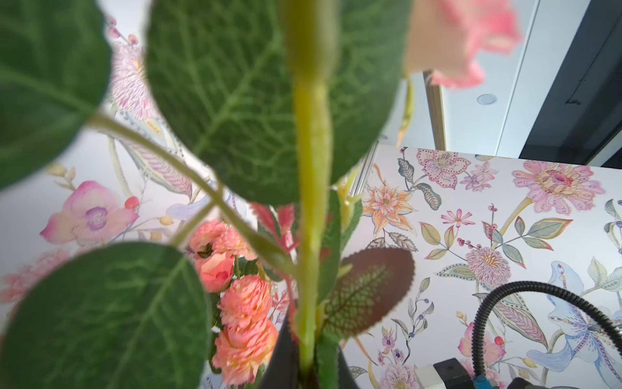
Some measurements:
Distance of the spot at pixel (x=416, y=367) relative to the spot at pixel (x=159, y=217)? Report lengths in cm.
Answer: Just about 76.7 centimeters.
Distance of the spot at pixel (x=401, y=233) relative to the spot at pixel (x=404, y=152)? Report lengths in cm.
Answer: Just about 30.0 centimeters.
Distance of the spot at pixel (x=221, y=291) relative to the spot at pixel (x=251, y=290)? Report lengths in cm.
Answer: Just about 6.9 centimeters.
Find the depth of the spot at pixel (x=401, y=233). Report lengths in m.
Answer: Close to 0.774 meters.
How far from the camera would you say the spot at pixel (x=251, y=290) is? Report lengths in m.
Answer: 0.282 meters from the camera.
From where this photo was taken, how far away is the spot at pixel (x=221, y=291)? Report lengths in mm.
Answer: Depth: 321 millimeters.
